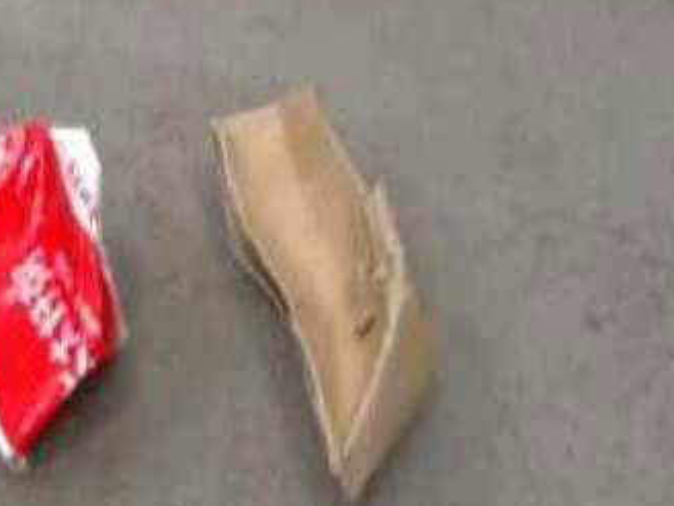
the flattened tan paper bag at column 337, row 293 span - 186 millimetres.
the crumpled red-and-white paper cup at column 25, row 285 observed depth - 515 millimetres.
